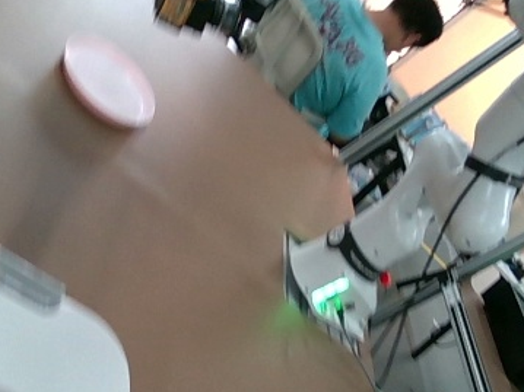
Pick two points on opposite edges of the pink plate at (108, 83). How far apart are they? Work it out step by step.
Actual size ≈ 18.5 cm
Edges: (67, 42), (147, 123)
Size in the image = √((147 − 67)² + (123 − 42)²) = 114 px
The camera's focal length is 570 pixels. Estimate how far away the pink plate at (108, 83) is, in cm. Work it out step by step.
Depth = focal length × actual size ÷ size in the image = 570 × 18.5 ÷ 114 = 92.5 cm
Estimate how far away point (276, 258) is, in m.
1.08
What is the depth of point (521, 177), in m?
0.88
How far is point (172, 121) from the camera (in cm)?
108.1
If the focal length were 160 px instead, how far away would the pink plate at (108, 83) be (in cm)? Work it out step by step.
Depth = focal length × actual size ÷ size in the image = 160 × 18.5 ÷ 114 = 26.0 cm
